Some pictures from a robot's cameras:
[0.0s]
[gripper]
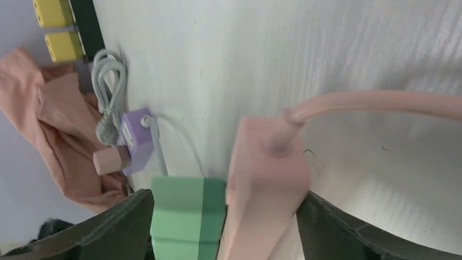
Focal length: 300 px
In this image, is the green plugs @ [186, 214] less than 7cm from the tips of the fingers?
yes
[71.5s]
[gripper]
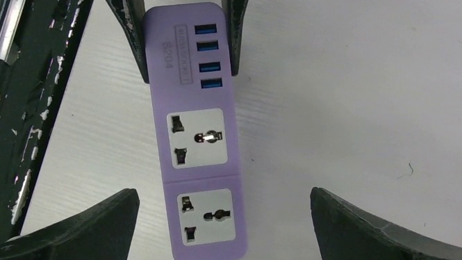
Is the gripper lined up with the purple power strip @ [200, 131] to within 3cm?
yes
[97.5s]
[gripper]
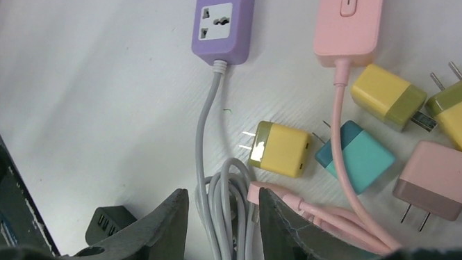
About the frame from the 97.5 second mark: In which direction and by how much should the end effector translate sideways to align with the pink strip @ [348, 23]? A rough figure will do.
right: 9cm
